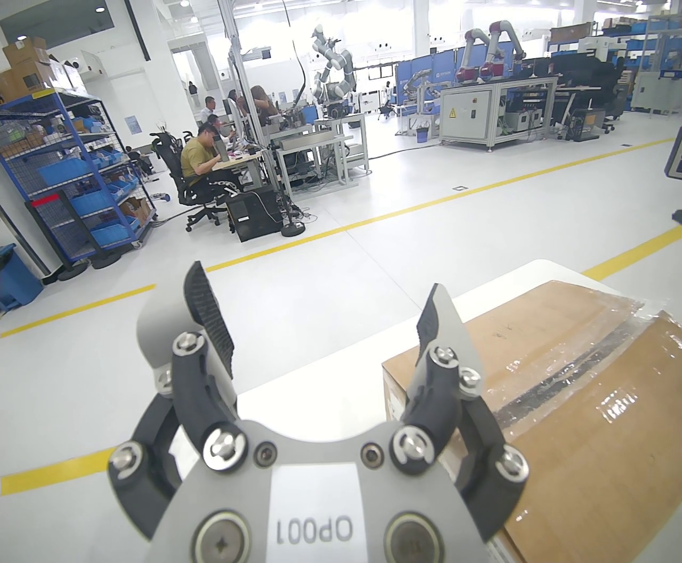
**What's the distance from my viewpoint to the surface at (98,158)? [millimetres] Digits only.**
2576

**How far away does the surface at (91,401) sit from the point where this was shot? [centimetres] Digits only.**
127.0

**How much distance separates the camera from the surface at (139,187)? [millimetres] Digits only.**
3798

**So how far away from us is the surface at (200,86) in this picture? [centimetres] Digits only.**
527.9

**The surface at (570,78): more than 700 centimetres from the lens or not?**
Nope.

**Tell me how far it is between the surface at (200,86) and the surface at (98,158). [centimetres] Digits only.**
393.7

